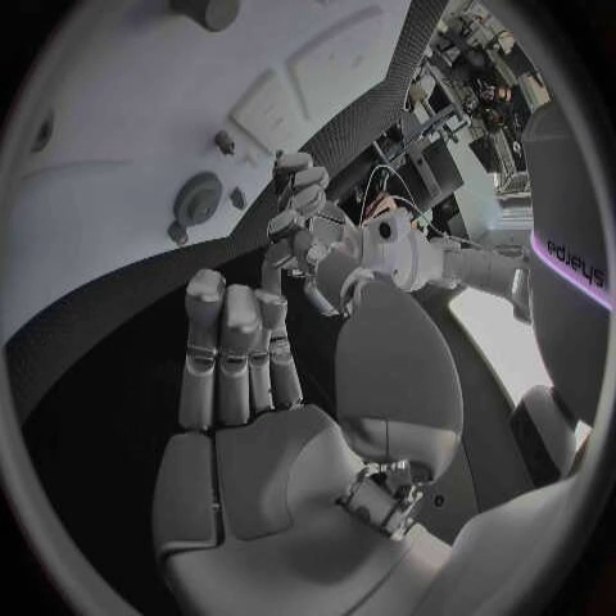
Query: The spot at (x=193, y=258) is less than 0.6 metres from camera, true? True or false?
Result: True
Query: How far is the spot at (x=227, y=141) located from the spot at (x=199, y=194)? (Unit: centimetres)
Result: That's roughly 5.4 centimetres.
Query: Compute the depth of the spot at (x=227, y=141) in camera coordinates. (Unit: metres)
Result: Its depth is about 0.119 metres.
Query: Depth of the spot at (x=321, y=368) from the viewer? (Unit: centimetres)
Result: Approximately 135.7 centimetres.
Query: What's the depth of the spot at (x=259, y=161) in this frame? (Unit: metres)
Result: I'd estimate 0.202 metres.
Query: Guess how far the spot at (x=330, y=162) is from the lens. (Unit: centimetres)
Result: The depth is 42.1 centimetres.
